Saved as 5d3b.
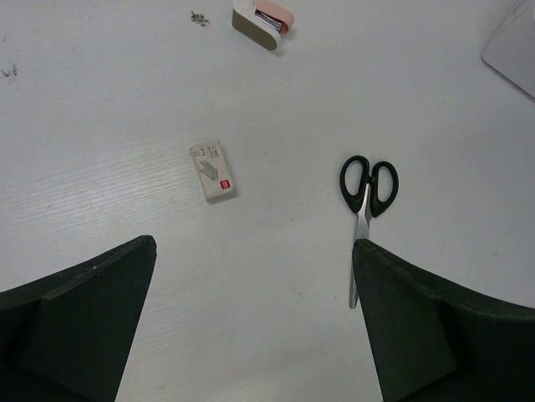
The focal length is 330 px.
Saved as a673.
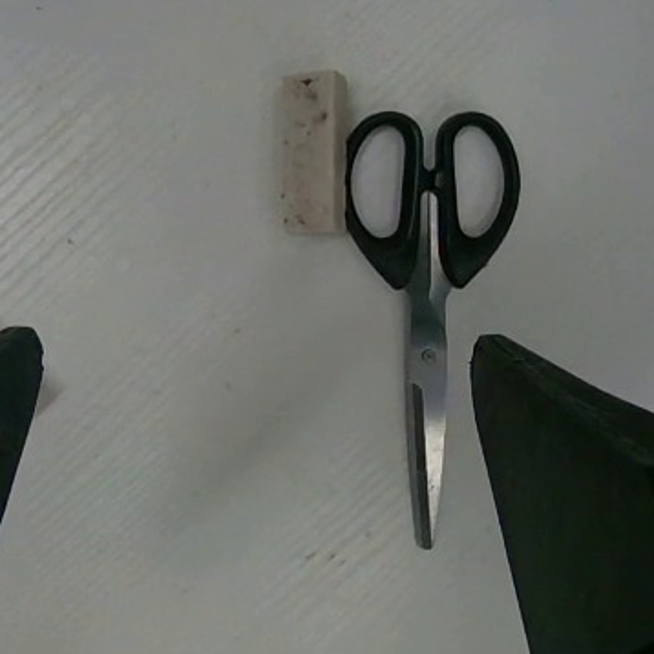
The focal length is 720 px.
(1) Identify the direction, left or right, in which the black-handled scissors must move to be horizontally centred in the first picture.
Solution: left
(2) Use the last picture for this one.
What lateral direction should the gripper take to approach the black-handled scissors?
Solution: right
